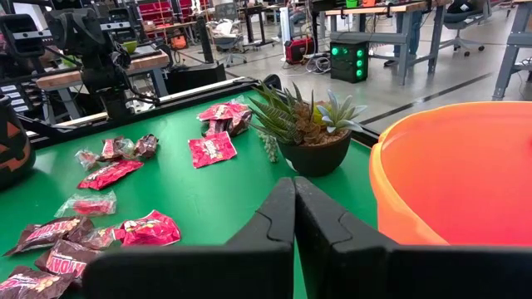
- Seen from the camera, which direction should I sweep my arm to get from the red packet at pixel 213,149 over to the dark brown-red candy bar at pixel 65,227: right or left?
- Left.
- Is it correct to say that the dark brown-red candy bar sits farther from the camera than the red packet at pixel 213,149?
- No.
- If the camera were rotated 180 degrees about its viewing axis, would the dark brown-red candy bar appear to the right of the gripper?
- Yes.
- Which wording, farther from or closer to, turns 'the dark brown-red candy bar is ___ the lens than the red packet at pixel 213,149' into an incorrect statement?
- Farther from.
